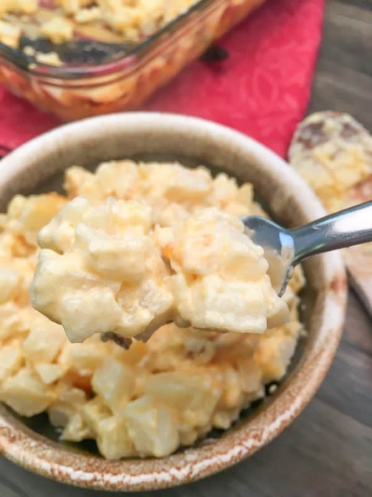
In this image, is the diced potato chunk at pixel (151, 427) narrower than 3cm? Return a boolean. True
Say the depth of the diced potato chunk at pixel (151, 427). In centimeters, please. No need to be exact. 26
